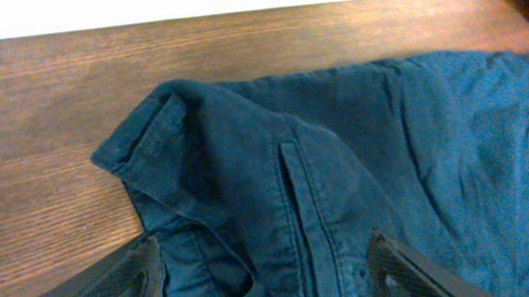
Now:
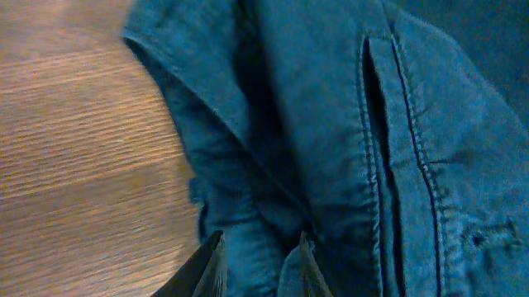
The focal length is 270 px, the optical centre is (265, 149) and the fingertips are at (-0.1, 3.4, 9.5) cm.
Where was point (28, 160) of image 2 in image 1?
out of view
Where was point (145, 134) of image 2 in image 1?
[107, 219]
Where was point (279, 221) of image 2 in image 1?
[228, 279]
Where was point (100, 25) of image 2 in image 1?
[63, 128]
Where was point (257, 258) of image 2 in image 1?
out of view
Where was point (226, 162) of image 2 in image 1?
[181, 236]
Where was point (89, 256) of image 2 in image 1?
out of view
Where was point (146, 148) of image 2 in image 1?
[108, 231]
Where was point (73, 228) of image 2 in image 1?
out of view
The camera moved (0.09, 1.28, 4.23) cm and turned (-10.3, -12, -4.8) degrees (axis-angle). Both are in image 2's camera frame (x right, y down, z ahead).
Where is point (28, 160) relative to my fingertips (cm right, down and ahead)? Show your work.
Same point in image 1: out of view, so can't triangulate
Estimated depth ≈ 13.0 cm
Right of the camera ≈ -11.6 cm
Down from the camera ≈ 0.6 cm
Offset = (right, down, depth) − fingertips = (-11.6, 0.6, 13.0) − (-0.1, 3.4, 9.5) = (-11.5, -2.8, 3.5) cm
Is that point where the fingertips would close? no
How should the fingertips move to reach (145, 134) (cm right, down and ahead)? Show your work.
Same point in image 1: (107, 219)
Lens distortion: small
With the camera's turn undone = (107, 219) rotated by (10.3, 12, 4.8) degrees = (176, 155)
Disparity in x = 176 − 145 = 31 px
Pixels from centre = 176 − 265 = -89 px
Depth = (focal length × move right − pixels from centre × move ahead) / disparity = (270 × 0.09 − (-89) × 4.23) / 31 = (24.3 − (-376.47)) / 31 = 400.77 / 31 = 12.9 cm
Right of the camera = (x − centre x) × depth / focal length = (145 − 265) × 12.9 / 270 = -5.7 cm
Down from the camera = (y − centre y) × depth / focal length = (134 − 149) × 12.9 / 270 = -0.7 cm
Offset = (right, down, depth) − fingertips = (-5.7, -0.7, 12.9) − (-0.1, 3.4, 9.5) = (-5.6, -4.1, 3.4) cm
Is that point where the fingertips would close? no
